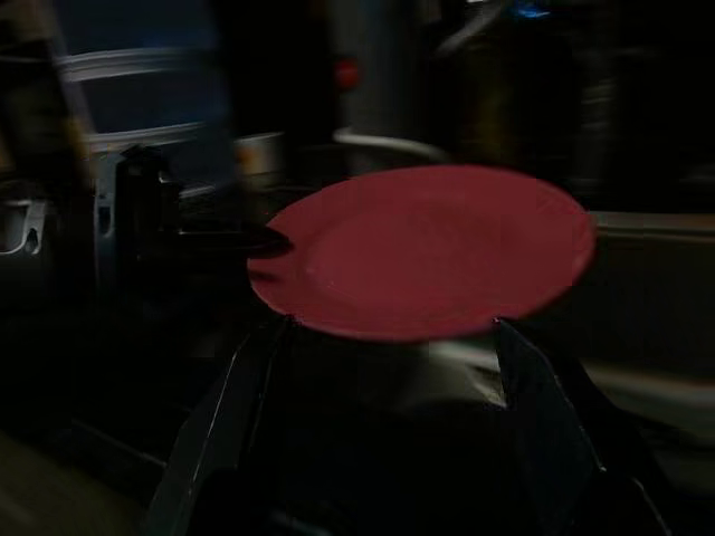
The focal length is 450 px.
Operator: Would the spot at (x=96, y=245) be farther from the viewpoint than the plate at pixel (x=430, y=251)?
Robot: Nope.
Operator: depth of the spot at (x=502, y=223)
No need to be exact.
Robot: About 30 centimeters.
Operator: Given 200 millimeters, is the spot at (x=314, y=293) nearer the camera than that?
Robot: Nope.
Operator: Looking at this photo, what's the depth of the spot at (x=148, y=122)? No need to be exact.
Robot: About 68 centimeters.
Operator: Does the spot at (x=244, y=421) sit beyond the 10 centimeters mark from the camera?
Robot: Nope.
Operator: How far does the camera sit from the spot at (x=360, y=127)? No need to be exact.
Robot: About 59 centimeters.
